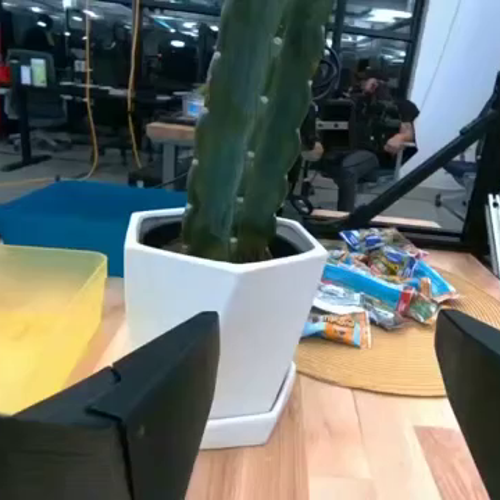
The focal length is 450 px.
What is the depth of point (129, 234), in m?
0.302
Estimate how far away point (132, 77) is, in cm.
411.4
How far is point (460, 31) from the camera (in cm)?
410.3
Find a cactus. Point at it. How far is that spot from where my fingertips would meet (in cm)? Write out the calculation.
Where the fingertips would meet: pixel (332, 332), depth: about 11.0 cm
Cactus: pixel (246, 134), depth: about 27.4 cm
Ahead = object depth - fingertip depth = 27.4 - 11.0 = 16.4 cm
Right of the fingertips: about -3.7 cm
Down from the fingertips: about -9.2 cm
Straight-line distance = sqrt(ahead^2 + right^2 + down^2) = sqrt(16.4^2 + (-3.7)^2 + (-9.2)^2) = 19.2 cm
